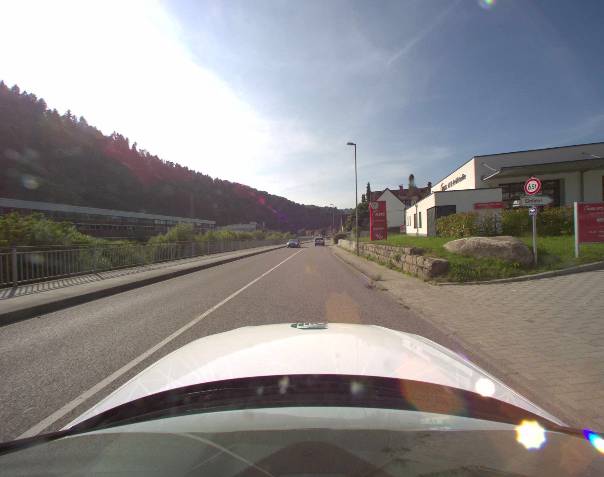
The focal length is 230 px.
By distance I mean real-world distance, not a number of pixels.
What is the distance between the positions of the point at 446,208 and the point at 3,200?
69530 mm

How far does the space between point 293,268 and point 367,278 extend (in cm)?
446

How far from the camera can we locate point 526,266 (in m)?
6.09

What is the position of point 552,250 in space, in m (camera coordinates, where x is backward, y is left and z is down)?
(-6.54, -7.12, 0.40)

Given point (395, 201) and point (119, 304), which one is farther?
point (395, 201)

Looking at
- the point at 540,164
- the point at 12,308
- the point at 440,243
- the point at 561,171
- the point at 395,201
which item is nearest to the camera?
the point at 12,308

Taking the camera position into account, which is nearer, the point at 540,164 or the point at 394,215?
the point at 540,164

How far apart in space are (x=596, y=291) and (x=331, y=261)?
37.0 ft

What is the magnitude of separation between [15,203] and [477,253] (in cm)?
6993

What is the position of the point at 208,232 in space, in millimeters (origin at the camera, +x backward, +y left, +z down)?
(-73373, 31747, -1631)

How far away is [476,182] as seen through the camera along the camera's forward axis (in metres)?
17.8

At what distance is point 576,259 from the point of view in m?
5.89

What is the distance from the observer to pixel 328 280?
8.05 meters

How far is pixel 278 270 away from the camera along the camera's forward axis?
10.7 meters

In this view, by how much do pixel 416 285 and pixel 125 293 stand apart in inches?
338

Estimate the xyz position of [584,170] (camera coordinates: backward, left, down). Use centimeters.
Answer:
(-1584, -1953, -460)

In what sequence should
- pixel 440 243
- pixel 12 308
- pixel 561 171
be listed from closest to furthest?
pixel 12 308 → pixel 440 243 → pixel 561 171

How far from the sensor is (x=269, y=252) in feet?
82.2

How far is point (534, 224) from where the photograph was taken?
9.33 metres

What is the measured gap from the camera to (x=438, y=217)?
16.4 meters

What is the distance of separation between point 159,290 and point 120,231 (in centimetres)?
7475

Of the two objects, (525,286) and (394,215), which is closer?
(525,286)

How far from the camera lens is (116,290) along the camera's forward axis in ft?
22.5
